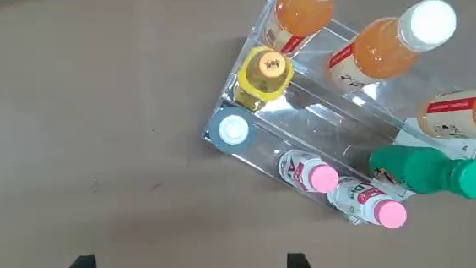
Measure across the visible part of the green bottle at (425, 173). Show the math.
Actual span ≈ 6.1 cm
Edges: (424, 192), (428, 147)
Apparent span = √((428 − 424)² + (192 − 147)²) = 45 px
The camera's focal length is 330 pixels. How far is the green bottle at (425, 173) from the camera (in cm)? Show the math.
Distance from the camera = focal length × actual span ÷ apparent span = 330 × 6.1 ÷ 45 = 44.7 cm
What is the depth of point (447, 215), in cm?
64.3
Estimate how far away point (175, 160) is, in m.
0.657
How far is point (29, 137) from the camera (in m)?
0.664
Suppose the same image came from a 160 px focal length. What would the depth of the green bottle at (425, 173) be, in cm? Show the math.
Distance from the camera = focal length × actual span ÷ apparent span = 160 × 6.1 ÷ 45 = 21.7 cm
